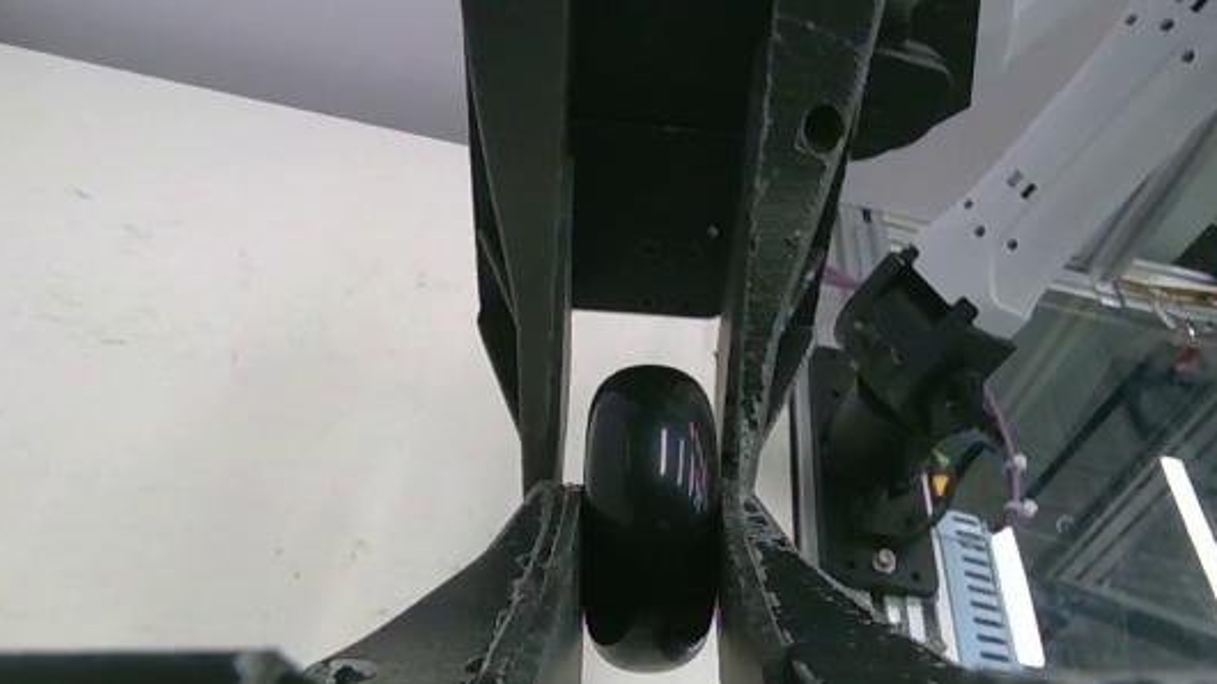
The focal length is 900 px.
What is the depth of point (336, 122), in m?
0.727
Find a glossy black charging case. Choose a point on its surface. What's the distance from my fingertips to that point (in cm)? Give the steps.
Where the fingertips would meet: pixel (653, 504), depth ≈ 14.9 cm
Glossy black charging case: pixel (653, 547), depth ≈ 12.5 cm
Forward = object depth − fingertip depth = 12.5 − 14.9 = -2.4 cm
Right of the fingertips ≈ 0.0 cm
Down from the fingertips ≈ 0.3 cm
Straight-line distance = √(forward² + right² + down²) = √((-2.4)² + 0.0² + 0.3²) = 2.4 cm
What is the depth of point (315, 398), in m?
0.526
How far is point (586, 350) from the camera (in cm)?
60.1
